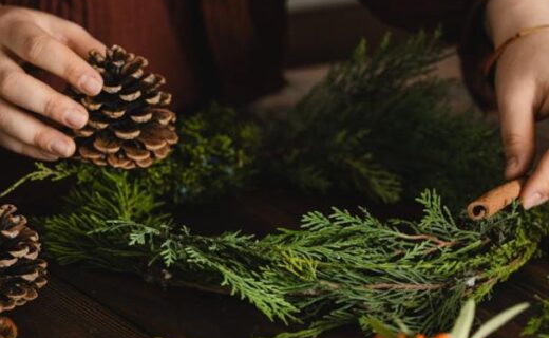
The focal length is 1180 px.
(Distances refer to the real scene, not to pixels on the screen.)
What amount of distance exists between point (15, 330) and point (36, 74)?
337 millimetres

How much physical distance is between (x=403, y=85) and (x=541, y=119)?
0.73 ft

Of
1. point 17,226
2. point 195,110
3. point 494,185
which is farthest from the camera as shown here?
point 195,110

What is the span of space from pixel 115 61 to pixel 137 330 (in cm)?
23

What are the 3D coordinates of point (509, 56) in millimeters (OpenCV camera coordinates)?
(215, -103, 1091)

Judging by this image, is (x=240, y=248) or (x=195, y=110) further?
(x=195, y=110)

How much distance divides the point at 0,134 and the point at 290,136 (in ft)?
1.05

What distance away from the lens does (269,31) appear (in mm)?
1413

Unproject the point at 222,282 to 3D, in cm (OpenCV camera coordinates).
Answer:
(-4, 8, 88)

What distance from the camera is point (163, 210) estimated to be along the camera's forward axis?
107 centimetres

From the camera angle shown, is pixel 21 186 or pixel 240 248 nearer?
pixel 240 248

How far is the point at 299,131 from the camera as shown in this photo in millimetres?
1207

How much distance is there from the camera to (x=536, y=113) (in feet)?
3.41

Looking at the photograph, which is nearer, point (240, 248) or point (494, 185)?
point (240, 248)

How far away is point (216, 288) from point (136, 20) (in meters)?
0.49

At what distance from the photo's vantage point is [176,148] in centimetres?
109

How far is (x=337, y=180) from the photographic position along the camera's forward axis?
114 centimetres

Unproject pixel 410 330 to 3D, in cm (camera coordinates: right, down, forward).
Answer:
(10, 11, 84)

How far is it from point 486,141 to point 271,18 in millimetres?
393

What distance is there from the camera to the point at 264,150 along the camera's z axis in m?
1.19

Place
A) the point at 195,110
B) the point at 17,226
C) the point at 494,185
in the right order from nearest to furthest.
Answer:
1. the point at 17,226
2. the point at 494,185
3. the point at 195,110

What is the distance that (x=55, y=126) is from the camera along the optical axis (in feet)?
3.28

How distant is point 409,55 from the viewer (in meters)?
1.21
